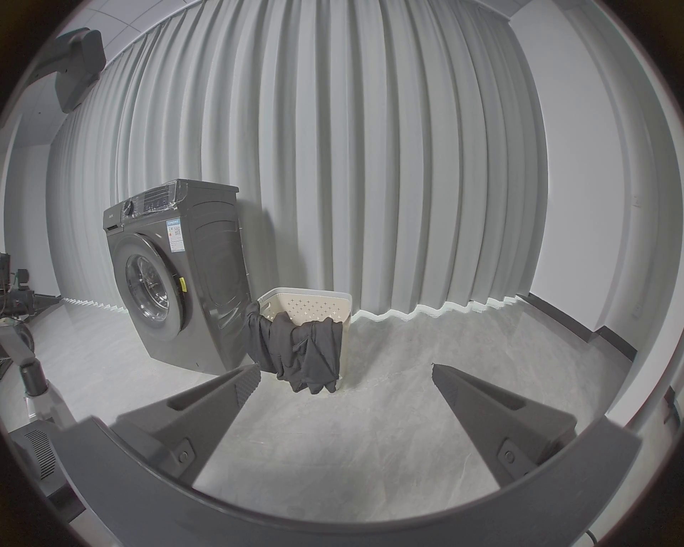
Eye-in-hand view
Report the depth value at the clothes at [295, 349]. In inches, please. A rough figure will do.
~22 in
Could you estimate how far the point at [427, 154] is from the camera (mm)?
~908 mm
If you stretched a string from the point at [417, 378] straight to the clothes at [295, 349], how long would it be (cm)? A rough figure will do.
~56 cm
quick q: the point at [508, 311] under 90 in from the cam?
Yes
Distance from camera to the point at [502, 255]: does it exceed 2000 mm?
No
